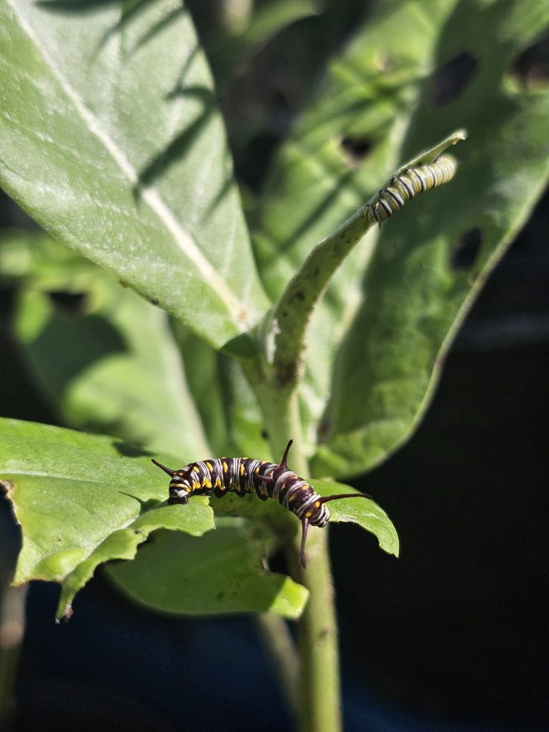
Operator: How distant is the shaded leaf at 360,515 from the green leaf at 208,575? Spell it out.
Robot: four centimetres
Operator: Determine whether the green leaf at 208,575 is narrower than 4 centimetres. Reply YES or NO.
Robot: YES
